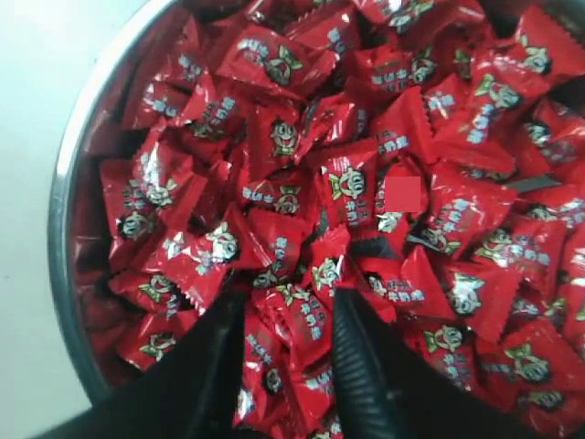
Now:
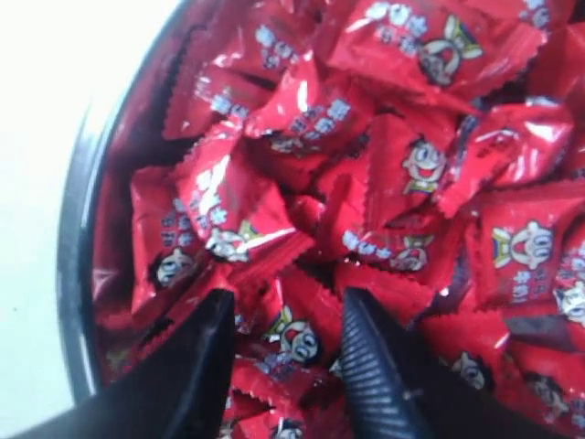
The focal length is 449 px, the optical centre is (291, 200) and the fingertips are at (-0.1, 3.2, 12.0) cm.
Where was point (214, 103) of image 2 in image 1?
[155, 105]
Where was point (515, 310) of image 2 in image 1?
[355, 232]
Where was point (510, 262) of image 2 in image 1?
[341, 195]
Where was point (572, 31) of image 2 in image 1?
[359, 54]
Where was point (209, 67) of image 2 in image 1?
[151, 81]
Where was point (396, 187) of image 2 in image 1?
[268, 152]
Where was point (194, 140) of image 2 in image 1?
[142, 131]
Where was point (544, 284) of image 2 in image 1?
[365, 210]
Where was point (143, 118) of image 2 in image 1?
[109, 116]
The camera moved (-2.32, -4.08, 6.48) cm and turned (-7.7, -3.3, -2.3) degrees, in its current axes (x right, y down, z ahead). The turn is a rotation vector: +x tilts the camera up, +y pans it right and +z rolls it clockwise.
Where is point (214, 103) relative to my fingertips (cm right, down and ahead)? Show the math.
Match in image 1: (155, 105)
Lens distortion: small
With the camera's turn undone = (155, 105) rotated by (7.7, 3.3, 2.3) degrees = (183, 37)
Disparity in y = 37 - 103 = -66 px
Pixels from centre = 37 - 200 = -163 px
Depth = (focal length × move down - pixels from centre × move ahead) / disparity = (449 × (-4.08) - (-163) × 6.48) / (-66) = (-1831.92 - (-1056.24)) / (-66) = -775.68 / (-66) = 11.8 cm
Right of the camera = (x - centre x) × depth / focal length = (214 - 291) × 11.8 / 449 = -2.0 cm
Down from the camera = (y - centre y) × depth / focal length = (103 - 200) × 11.8 / 449 = -2.5 cm
From the fingertips = (right, down, depth) - fingertips = (-2.0, -2.5, 11.8) - (-0.1, 3.2, 12.0) = (-1.9, -5.7, -0.2) cm
Between the fingers? no
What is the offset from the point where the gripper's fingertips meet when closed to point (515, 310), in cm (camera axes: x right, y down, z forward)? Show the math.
Match in image 1: (355, 232)
Lens distortion: small
With the camera's turn undone = (355, 232) rotated by (7.7, 3.3, 2.3) degrees = (381, 175)
Disparity in y = 175 - 310 = -135 px
Pixels from centre = 175 - 200 = -25 px
Depth = (focal length × move down - pixels from centre × move ahead) / disparity = (449 × (-4.08) - (-25) × 6.48) / (-135) = (-1831.92 - (-162)) / (-135) = -1669.92 / (-135) = 12.4 cm
Right of the camera = (x - centre x) × depth / focal length = (515 - 291) × 12.4 / 449 = 6.2 cm
Down from the camera = (y - centre y) × depth / focal length = (310 - 200) × 12.4 / 449 = 3.0 cm
From the fingertips = (right, down, depth) - fingertips = (6.2, 3.0, 12.4) - (-0.1, 3.2, 12.0) = (6.3, -0.2, 0.4) cm
Between the fingers? no
